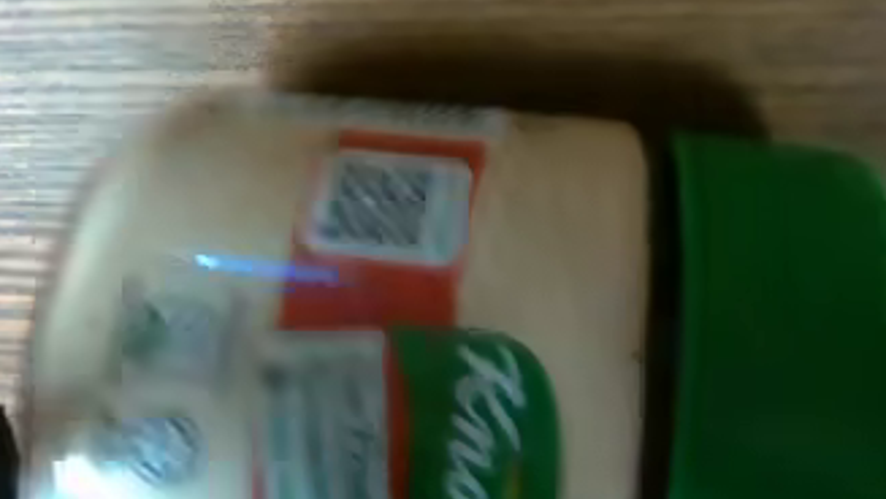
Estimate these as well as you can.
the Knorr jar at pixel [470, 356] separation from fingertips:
0.02m
